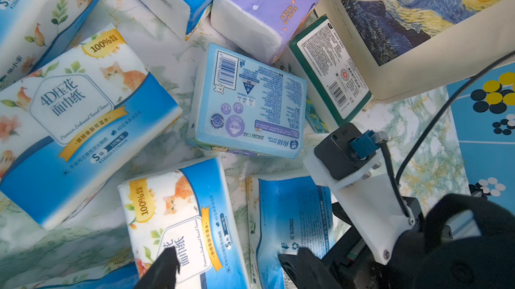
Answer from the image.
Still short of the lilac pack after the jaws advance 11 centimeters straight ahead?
yes
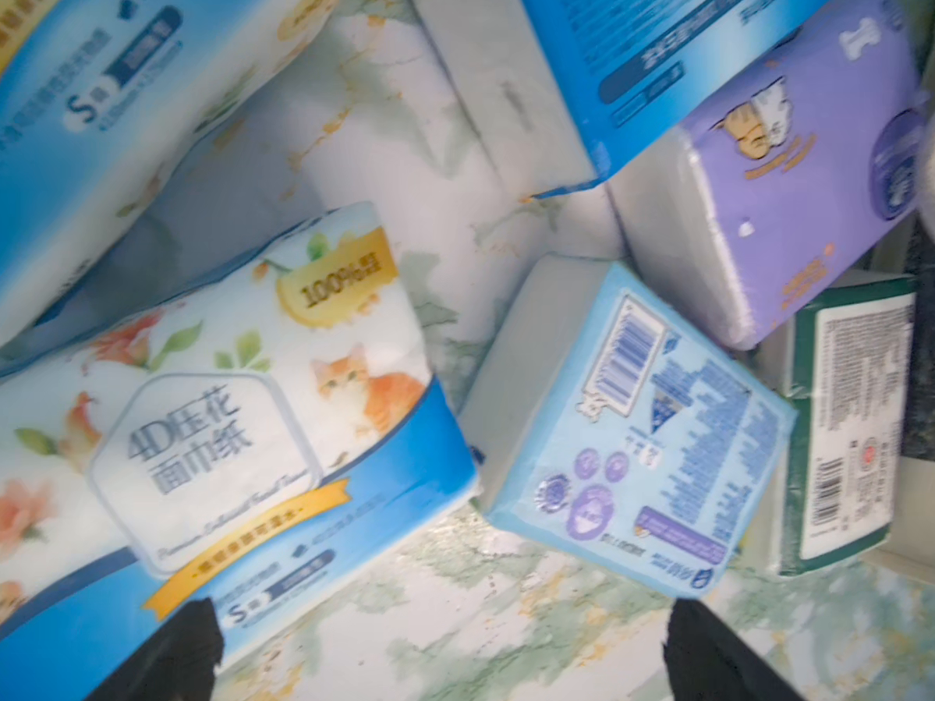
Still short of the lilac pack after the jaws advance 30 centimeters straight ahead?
no
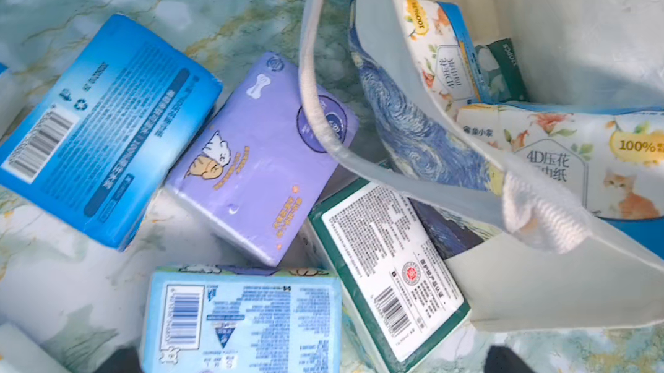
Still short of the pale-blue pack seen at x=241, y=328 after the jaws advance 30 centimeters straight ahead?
no
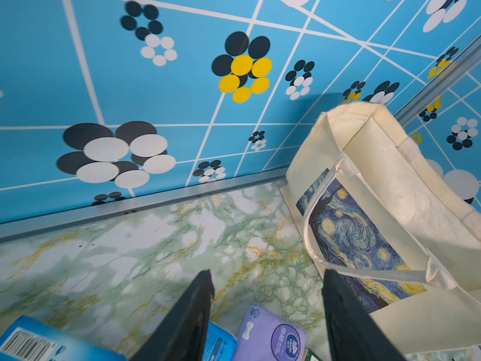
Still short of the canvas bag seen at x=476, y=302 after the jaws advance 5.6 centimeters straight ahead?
yes
